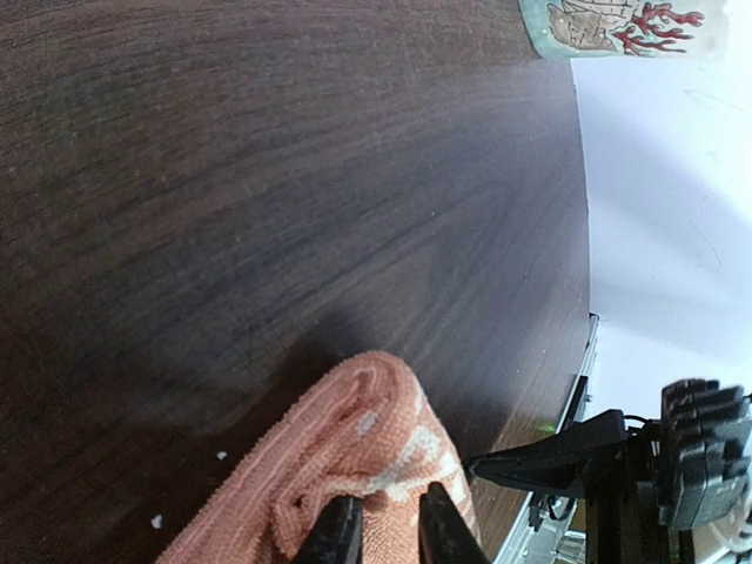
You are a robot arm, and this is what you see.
[request] If the printed mug at (565, 28) were picked up and set down at the towel at (364, 435), which way would it have moved across the image: left or right?
[reply] left
[request] To end up at the printed mug at (565, 28), does the towel at (364, 435) have to move farther from the camera or closer to it?
[reply] farther
[request] To get to the towel at (364, 435), does the printed mug at (565, 28) need to travel up or down in the frame?
[reply] down
